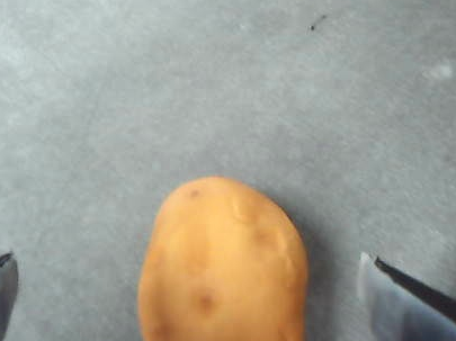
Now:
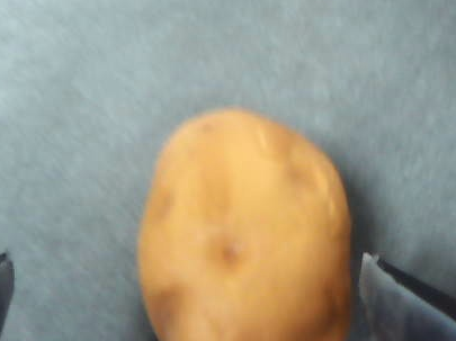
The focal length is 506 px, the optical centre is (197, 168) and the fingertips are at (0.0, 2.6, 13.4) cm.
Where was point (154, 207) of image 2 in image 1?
[151, 258]
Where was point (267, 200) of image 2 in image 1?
[237, 259]
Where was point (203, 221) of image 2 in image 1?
[187, 273]
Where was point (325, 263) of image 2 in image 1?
[281, 310]
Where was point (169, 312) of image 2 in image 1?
out of view
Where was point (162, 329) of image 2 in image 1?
out of view
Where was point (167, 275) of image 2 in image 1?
[159, 316]
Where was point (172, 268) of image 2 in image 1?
[163, 310]
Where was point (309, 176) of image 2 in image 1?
[272, 237]
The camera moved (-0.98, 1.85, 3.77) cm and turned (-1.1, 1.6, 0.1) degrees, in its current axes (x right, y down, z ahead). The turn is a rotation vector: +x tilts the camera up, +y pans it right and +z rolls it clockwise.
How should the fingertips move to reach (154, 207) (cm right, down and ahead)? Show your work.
In image 1: (151, 258)
Lens distortion: small
With the camera's turn undone = (151, 258) rotated by (1.1, -1.6, -0.1) degrees = (137, 248)
Shift in y = 248 - 207 = 41 px
Pixels from centre = 248 - 168 = 80 px
Depth = (focal length * move down - pixels from centre * move ahead) / shift = (506 * 1.85 - 80 * 3.77) / 41 = (936.1 - 301.6) / 41 = 634.5 / 41 = 15.5 cm
Right of the camera = (x - centre x) * depth / focal length = (154 - 197) * 15.5 / 506 = -1.3 cm
Down from the camera = (y - centre y) * depth / focal length = (207 - 168) * 15.5 / 506 = 1.2 cm
From the fingertips = (right, down, depth) - fingertips = (-1.3, 1.2, 15.5) - (0.0, 2.6, 13.4) = (-1.3, -1.4, 2.1) cm
If I closed now, would that point be between the fingertips? no
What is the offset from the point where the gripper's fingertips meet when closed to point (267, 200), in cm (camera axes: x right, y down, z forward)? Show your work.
In image 1: (237, 259)
Lens distortion: small
With the camera's turn undone = (237, 259) rotated by (1.1, -1.6, -0.1) degrees = (223, 249)
Shift in y = 249 - 200 = 49 px
Pixels from centre = 249 - 168 = 81 px
Depth = (focal length * move down - pixels from centre * move ahead) / shift = (506 * 1.85 - 81 * 3.77) / 49 = (936.1 - 305.37) / 49 = 630.73 / 49 = 12.9 cm
Right of the camera = (x - centre x) * depth / focal length = (267 - 197) * 12.9 / 506 = 1.8 cm
Down from the camera = (y - centre y) * depth / focal length = (200 - 168) * 12.9 / 506 = 0.8 cm
From the fingertips = (right, down, depth) - fingertips = (1.8, 0.8, 12.9) - (0.0, 2.6, 13.4) = (1.8, -1.8, -0.5) cm
If I closed now, would that point be between the fingertips? no
